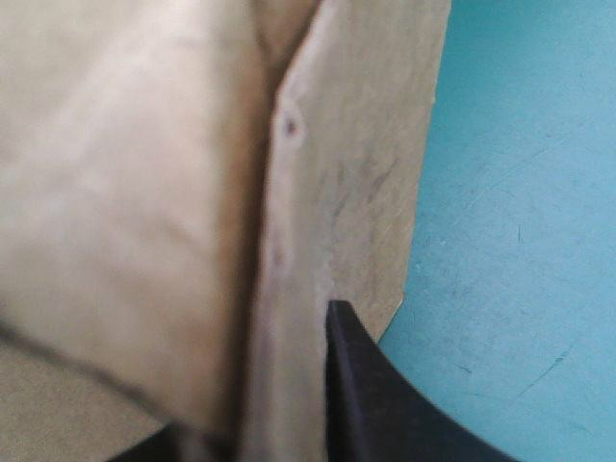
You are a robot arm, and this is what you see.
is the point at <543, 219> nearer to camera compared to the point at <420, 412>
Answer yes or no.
no
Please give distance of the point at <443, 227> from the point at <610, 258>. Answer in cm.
about 6.9 cm
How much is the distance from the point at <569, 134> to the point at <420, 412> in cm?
about 19.8 cm
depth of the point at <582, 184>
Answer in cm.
about 21.7 cm
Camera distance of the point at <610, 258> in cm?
about 20.3 cm
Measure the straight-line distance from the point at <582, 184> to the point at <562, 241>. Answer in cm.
about 2.9 cm
